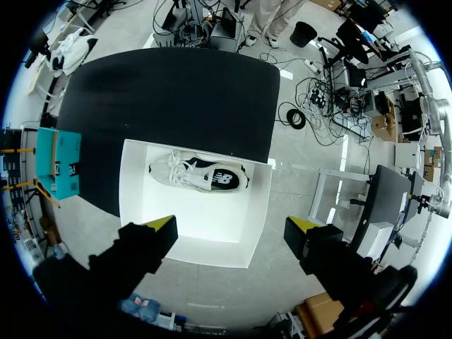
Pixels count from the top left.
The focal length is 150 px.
- What gripper opening do I need for the black-and-white sneaker near (184, 169) (meters)? Use a full sentence.
- The black-and-white sneaker near (184, 169) is roughly 0.084 meters across.
- Work out how far the shoebox near (220, 225) is from the camera's viewpoint. Report lengths in meters. Use a full sentence.
- In camera coordinates, the shoebox near (220, 225) has a depth of 0.482 meters.
